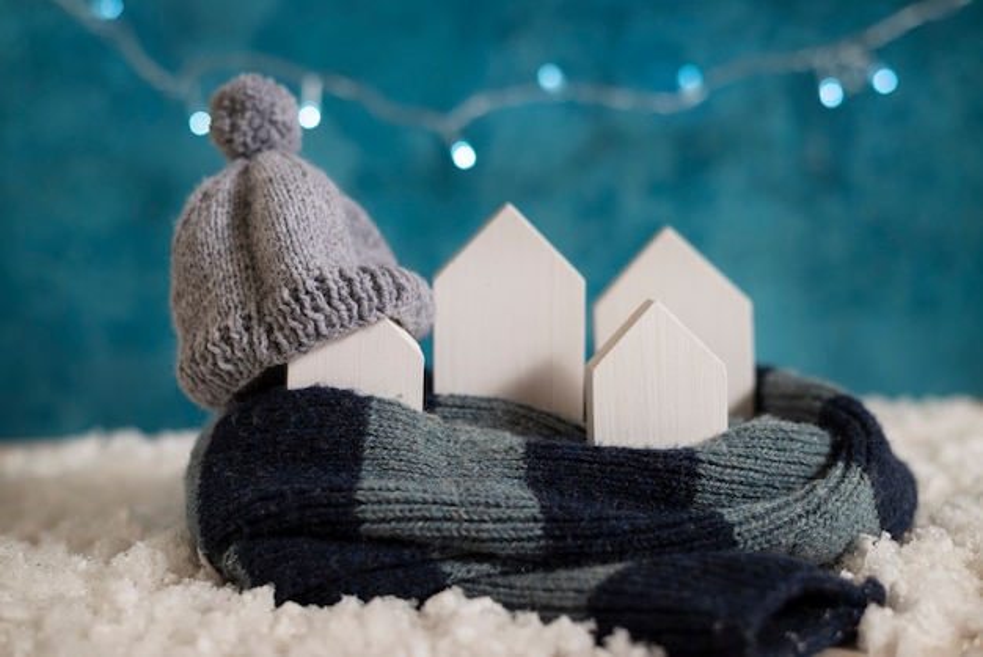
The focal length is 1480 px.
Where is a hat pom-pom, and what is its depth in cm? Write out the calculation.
Position in the image: (253, 118)
Edges: (212, 112), (299, 124)
Size in pixels = √((299 − 212)² + (124 − 112)²) = 88 px
Physical size ≈ 4.6 cm
Distance from the camera = focal length × physical size / size in pixels = 1480 × 4.6 / 88 = 77.4 cm
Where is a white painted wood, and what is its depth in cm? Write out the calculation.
Position in the image: (511, 319)
Edges: (489, 220), (531, 404)
Size in pixels = √((531 − 489)² + (404 − 220)²) = 189 px
Physical size ≈ 10.0 cm
Distance from the camera = focal length × physical size / size in pixels = 1480 × 10.0 / 189 = 78.3 cm
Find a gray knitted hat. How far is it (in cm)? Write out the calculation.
Position in the image: (275, 253)
Edges: (263, 77), (281, 363)
Size in pixels = √((281 − 263)² + (363 − 77)²) = 287 px
Physical size ≈ 14.2 cm
Distance from the camera = focal length × physical size / size in pixels = 1480 × 14.2 / 287 = 73.2 cm
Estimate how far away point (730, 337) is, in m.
0.863
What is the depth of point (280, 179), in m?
0.748
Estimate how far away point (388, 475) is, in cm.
68.5
